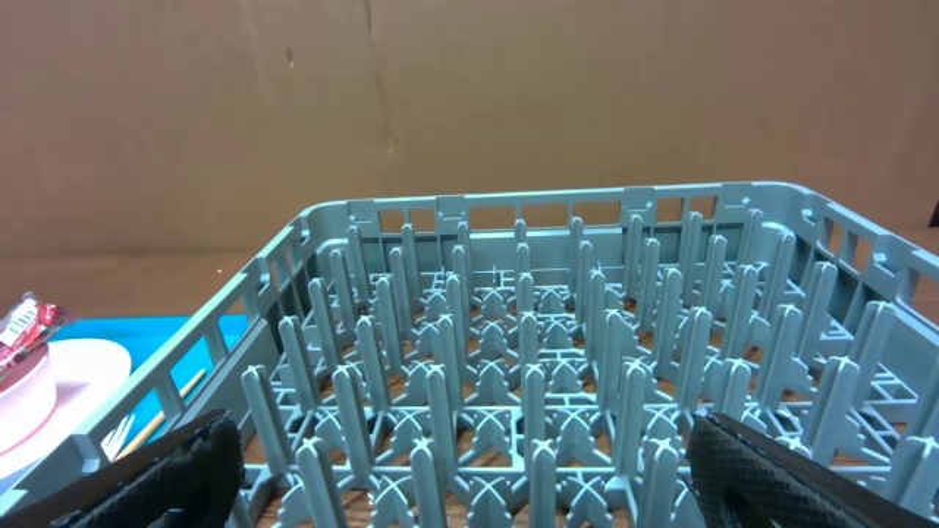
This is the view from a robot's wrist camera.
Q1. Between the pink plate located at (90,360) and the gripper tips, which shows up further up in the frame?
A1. the pink plate located at (90,360)

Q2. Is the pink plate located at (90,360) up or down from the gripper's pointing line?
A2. down

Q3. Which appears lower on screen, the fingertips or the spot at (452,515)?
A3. the spot at (452,515)

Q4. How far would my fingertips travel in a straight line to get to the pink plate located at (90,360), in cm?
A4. 44.8 cm

